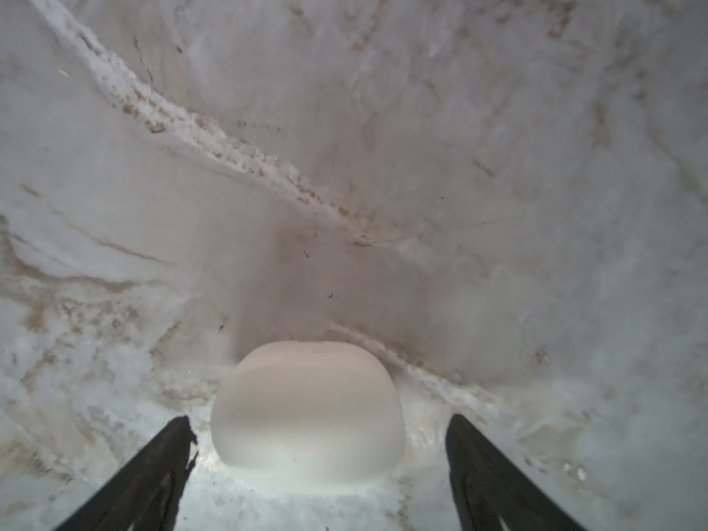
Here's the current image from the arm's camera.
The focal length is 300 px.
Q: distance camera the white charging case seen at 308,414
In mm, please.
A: 87 mm from the camera.
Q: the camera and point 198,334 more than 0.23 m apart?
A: No.
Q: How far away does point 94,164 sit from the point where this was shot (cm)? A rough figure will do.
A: It's about 10 cm away.
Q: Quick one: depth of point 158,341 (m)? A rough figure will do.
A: Estimated at 0.11 m.
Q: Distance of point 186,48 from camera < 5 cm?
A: No.
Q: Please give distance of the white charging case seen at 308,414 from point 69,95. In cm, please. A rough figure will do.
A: I get 13 cm.
